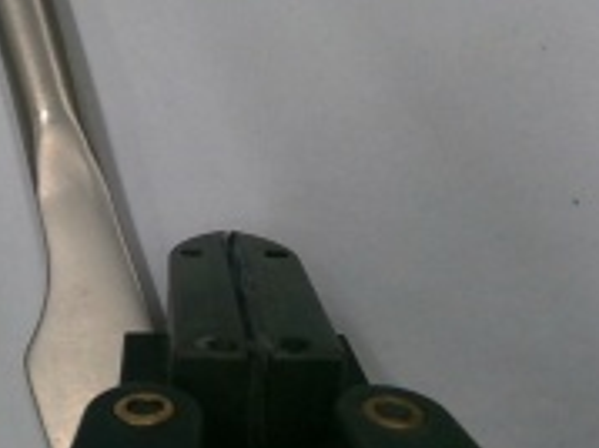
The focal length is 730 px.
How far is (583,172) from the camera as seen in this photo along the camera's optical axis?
0.400 feet

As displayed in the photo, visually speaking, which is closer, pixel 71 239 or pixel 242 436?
pixel 242 436

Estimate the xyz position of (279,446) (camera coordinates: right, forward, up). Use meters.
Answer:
(-0.002, 0.075, -0.023)

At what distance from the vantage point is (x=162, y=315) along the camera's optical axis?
0.303 ft

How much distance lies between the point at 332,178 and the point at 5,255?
0.171 ft

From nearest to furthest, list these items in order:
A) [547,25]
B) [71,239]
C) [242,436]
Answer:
[242,436], [71,239], [547,25]

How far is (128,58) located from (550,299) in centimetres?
7.5

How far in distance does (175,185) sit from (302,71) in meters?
0.028

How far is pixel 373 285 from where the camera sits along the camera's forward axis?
0.113 metres

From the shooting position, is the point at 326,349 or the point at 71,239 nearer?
the point at 326,349

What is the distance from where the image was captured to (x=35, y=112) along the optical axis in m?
0.111

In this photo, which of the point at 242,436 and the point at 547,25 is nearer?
the point at 242,436

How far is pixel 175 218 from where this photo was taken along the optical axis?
0.365 feet

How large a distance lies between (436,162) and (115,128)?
0.050 metres

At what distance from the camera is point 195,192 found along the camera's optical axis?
0.369ft

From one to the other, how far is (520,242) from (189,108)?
54 millimetres

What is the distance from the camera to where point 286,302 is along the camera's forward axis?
0.271 ft

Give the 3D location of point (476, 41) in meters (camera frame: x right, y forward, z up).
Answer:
(0.027, 0.125, 0.029)

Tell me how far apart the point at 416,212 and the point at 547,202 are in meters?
0.020

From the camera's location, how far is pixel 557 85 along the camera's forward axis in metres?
0.125

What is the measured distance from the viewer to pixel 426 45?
0.124 meters

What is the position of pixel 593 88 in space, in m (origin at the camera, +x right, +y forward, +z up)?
(0.045, 0.126, 0.021)

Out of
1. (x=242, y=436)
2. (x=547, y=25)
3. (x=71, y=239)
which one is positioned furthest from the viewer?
(x=547, y=25)
